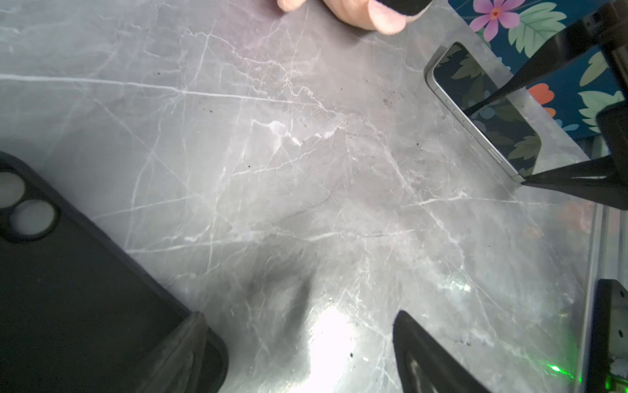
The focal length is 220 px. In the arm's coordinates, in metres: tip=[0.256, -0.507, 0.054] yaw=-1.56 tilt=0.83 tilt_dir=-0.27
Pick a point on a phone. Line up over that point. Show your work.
Phone: pixel (459, 81)
Spot straight below the gripper: (281, 313)
Offset right in the image ≈ 0.176 m
Offset up in the image ≈ 0.195 m
Image right, in the arm's axes = (cos(yaw), sin(yaw)) = (cos(-1.56), sin(-1.56)) = (0.011, -1.000)
Image up, in the arm's axes = (-sin(yaw), cos(yaw)) = (1.000, 0.011)
Move = offset right × image right + offset up × image up = 0.176 × (0.011, -1.000) + 0.195 × (1.000, 0.011) = (0.197, -0.174) m
New position = tip + move = (0.256, -0.507) + (0.197, -0.174) = (0.453, -0.681) m
Length of the move = √(0.197² + (-0.174)²) = 0.263 m
Lined up already (within 0.02 m)? 0.263 ≥ 0.02, so no
